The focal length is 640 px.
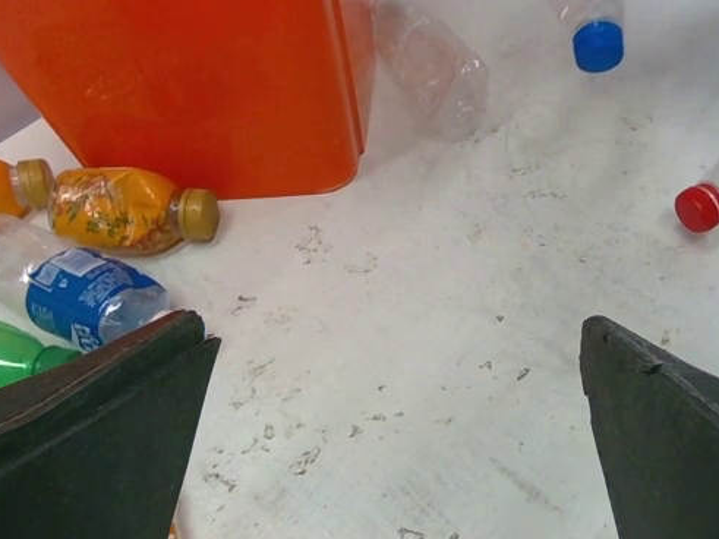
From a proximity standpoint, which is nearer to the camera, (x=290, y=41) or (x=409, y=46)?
(x=290, y=41)

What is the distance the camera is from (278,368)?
438mm

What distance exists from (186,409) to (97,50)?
0.363m

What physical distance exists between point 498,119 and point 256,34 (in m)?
0.236

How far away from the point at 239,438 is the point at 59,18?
0.946 feet

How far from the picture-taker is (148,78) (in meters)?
0.442

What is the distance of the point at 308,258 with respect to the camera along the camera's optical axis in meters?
0.492

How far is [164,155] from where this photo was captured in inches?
19.91

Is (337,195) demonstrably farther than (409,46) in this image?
No

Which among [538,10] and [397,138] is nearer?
[397,138]

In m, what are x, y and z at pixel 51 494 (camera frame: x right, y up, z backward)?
(-0.041, -0.030, -0.090)

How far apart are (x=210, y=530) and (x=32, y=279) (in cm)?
20.6

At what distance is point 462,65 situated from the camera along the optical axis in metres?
0.517

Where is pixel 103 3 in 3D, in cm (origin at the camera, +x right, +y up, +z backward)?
(-15.6, 16.3, -39.6)

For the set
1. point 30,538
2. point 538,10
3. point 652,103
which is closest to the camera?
point 30,538

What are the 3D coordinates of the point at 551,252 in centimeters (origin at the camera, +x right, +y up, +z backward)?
(14.1, 1.2, -45.5)

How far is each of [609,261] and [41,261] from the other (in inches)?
15.65

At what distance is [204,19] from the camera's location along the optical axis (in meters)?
0.399

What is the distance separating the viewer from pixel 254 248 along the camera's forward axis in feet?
1.661

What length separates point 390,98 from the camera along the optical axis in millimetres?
588

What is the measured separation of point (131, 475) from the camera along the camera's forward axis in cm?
11.3

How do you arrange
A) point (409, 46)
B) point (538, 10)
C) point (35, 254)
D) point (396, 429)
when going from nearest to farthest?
point (396, 429)
point (35, 254)
point (409, 46)
point (538, 10)

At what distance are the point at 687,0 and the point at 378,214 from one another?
0.405 metres
